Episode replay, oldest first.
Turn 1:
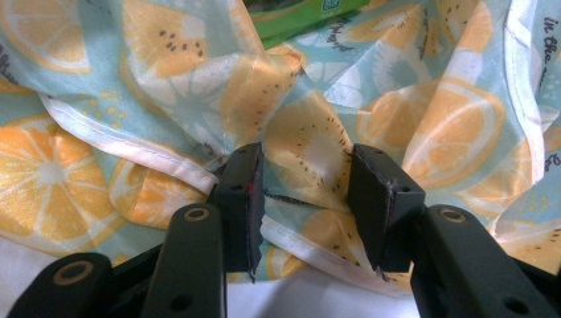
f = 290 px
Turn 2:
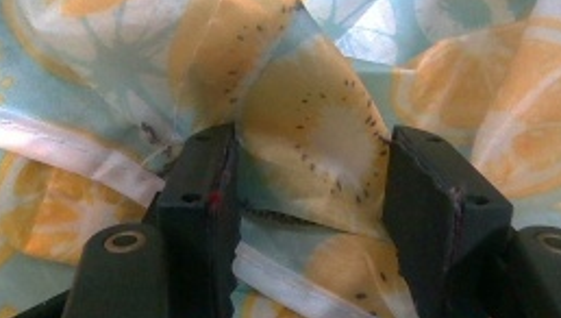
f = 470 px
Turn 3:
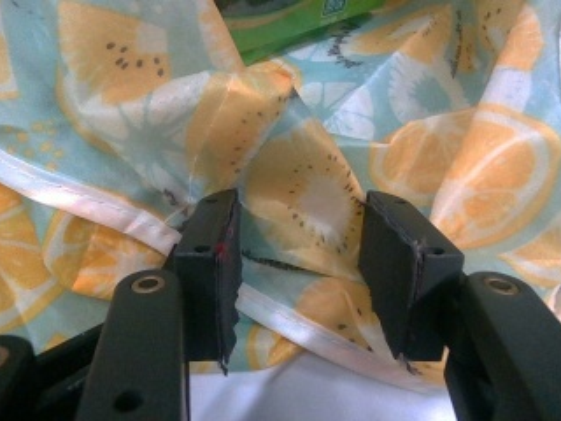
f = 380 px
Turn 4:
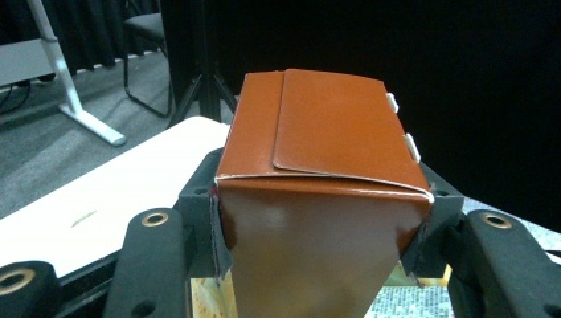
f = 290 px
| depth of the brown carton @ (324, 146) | 8.3 cm |
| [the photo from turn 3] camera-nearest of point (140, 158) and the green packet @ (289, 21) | point (140, 158) |
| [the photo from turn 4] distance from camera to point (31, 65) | 127.3 cm |
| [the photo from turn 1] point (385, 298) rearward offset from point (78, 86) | 2.1 cm |
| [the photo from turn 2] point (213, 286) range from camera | 7.5 cm |
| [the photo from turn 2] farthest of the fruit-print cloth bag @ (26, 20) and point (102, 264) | the fruit-print cloth bag @ (26, 20) |
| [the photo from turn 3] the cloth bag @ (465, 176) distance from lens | 9.6 cm |
